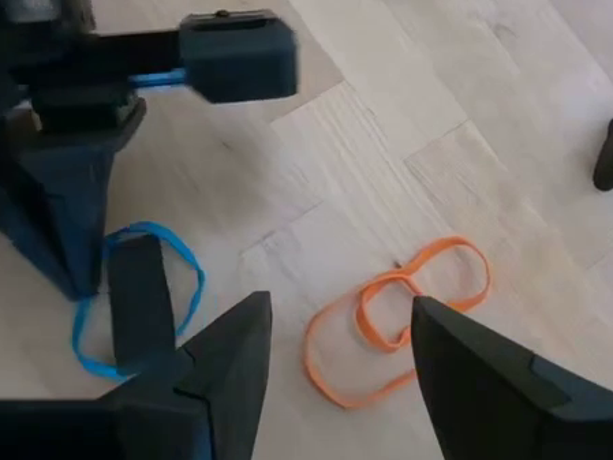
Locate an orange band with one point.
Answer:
(391, 321)

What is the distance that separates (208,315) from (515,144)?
0.182m

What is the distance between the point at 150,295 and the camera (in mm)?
171

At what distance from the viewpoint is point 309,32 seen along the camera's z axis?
0.231 meters

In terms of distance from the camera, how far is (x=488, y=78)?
0.799 feet

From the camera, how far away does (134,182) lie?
19.8cm

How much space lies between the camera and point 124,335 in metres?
0.165

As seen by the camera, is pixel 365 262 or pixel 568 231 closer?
pixel 365 262

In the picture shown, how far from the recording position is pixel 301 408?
0.618 feet

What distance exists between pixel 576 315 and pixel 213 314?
7.03 inches

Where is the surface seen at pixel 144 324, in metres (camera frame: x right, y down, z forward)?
(-0.062, 0.036, 0.168)

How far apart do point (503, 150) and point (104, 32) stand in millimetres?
210

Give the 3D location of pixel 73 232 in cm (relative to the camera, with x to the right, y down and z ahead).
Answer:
(-8.4, 0.1, 15.8)

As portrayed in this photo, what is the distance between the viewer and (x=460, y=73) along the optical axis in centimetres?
24.1

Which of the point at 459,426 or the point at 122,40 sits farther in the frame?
the point at 122,40

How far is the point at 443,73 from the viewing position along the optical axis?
23.9 centimetres

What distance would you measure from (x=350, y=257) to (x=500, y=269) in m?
0.077

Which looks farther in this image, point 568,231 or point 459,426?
point 568,231
